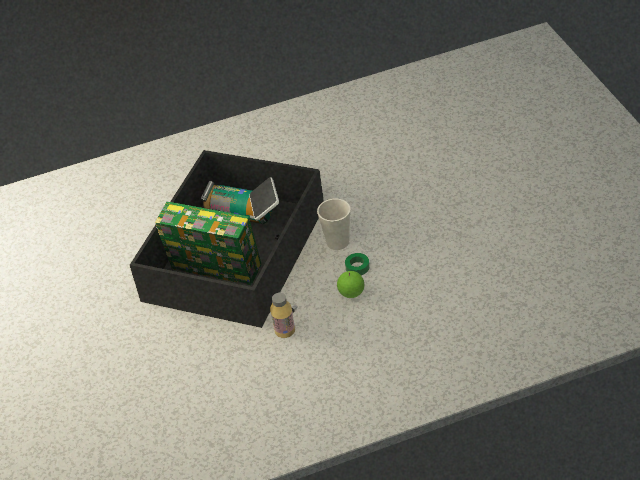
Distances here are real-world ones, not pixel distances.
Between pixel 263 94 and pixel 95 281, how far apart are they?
192.1cm

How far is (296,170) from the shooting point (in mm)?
2862

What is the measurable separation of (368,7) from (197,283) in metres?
2.58

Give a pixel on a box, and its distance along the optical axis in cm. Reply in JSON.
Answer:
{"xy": [209, 242], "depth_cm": 268.5}

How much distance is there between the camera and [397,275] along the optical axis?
2.74 m

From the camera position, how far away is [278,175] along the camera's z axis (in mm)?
2896

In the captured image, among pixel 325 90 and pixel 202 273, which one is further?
pixel 325 90

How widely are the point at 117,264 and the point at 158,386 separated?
39.9cm

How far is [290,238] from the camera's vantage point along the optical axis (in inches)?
107.91

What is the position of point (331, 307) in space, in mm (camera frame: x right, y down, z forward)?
(25, 149, 2692)

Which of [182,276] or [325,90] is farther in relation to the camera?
[325,90]

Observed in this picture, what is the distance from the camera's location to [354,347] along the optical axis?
8.537 ft

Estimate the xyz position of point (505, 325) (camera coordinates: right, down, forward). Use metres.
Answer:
(0.396, 0.183, 2.603)

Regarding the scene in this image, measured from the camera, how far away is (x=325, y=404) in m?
2.50

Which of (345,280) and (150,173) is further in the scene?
(150,173)

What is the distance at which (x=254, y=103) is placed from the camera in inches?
180.11

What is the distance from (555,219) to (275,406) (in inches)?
31.76

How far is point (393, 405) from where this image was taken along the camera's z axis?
2.48 meters
